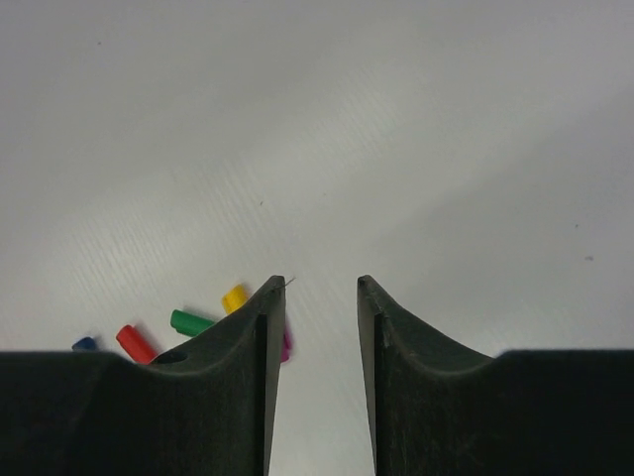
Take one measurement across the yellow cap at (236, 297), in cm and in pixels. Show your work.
True size: about 1.6 cm
Opposite edges: (224, 306), (245, 291)
Size in the image = sqrt((245 - 224)^2 + (306 - 291)^2) = 26 px
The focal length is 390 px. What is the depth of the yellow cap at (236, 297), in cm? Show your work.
Distance = focal length * true size / size in the image = 390 * 1.6 / 26 = 24.0 cm
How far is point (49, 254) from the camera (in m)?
0.262
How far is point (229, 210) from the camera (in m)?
0.251
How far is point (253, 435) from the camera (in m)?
0.079
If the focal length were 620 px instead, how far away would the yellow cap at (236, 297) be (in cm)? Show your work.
Distance = focal length * true size / size in the image = 620 * 1.6 / 26 = 38.2 cm
